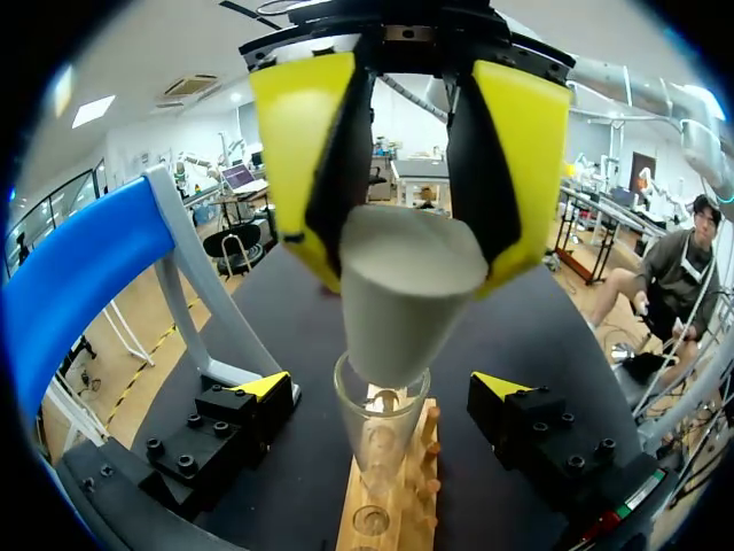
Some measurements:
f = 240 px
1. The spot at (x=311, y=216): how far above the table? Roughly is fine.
Its height is 23 centimetres.
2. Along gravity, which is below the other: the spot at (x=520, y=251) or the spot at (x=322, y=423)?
The spot at (x=322, y=423) is lower.
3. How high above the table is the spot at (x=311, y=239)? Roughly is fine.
It's 23 centimetres up.
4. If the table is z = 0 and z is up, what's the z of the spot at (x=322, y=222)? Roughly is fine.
It's 23 centimetres up.
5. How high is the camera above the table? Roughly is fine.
It's 25 centimetres up.
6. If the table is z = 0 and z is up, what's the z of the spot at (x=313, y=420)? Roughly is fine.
It's 0 centimetres up.
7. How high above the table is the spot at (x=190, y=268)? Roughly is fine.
It's 18 centimetres up.
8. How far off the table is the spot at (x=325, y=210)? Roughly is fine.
It's 23 centimetres up.
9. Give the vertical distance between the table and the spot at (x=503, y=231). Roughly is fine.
It's 23 centimetres up.
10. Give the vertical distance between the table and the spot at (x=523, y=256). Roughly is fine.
Its height is 22 centimetres.
